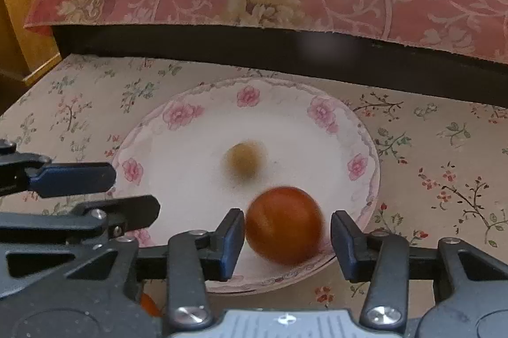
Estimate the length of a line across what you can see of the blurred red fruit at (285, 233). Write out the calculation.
Physical span ≈ 3.5 cm
Endpoints: (285, 186), (285, 265)
Span in the image = 265 - 186 = 79 px
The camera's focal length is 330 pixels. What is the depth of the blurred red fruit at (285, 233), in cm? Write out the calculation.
Depth = focal length × physical span / span in the image = 330 × 3.5 / 79 = 14.6 cm
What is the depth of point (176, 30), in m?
0.335
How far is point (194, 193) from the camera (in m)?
0.226
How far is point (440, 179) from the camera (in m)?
0.230
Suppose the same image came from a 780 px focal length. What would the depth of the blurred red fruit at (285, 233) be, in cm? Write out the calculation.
Depth = focal length × physical span / span in the image = 780 × 3.5 / 79 = 34.6 cm
